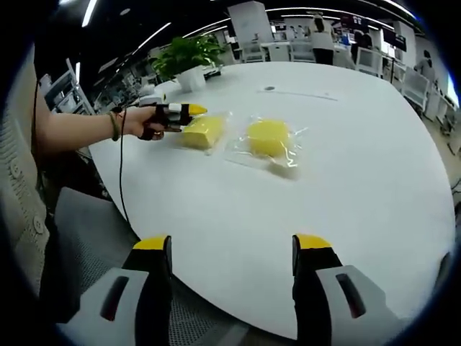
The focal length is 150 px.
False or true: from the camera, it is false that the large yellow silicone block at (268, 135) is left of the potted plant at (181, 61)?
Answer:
true
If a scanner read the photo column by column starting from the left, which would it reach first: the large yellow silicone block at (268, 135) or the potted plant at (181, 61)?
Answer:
the potted plant
